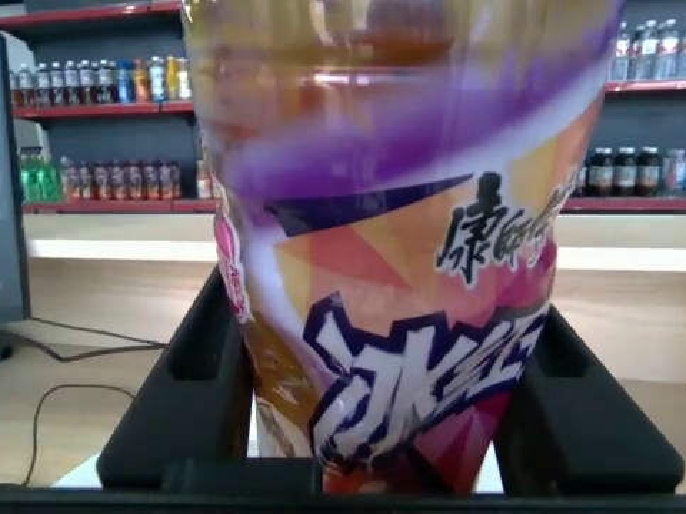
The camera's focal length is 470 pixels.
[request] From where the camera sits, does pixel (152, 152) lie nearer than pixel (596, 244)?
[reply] No.
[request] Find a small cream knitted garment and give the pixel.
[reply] I can't spot any small cream knitted garment.
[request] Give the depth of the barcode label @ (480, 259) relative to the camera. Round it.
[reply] This photo doesn't show any barcode label.
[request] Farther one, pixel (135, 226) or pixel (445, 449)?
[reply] I'd go with pixel (135, 226).
